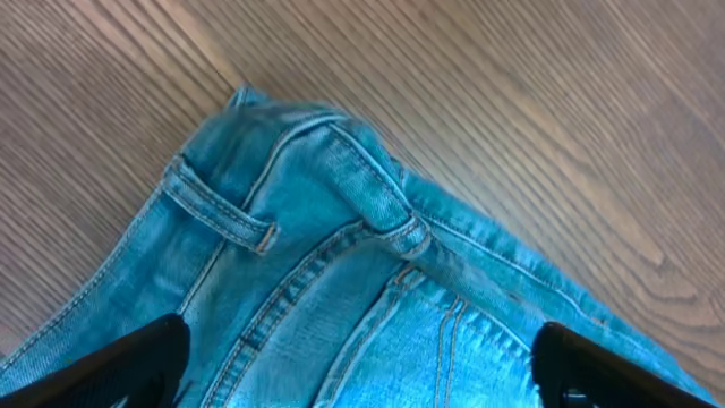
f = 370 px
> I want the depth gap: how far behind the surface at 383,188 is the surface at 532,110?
3.3 cm
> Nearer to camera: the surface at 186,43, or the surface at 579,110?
The surface at 186,43
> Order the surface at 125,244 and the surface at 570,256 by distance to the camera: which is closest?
The surface at 125,244
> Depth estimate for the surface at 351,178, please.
18.8 cm
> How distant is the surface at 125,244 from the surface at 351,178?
11.6 cm
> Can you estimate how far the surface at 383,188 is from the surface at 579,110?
14.2 cm
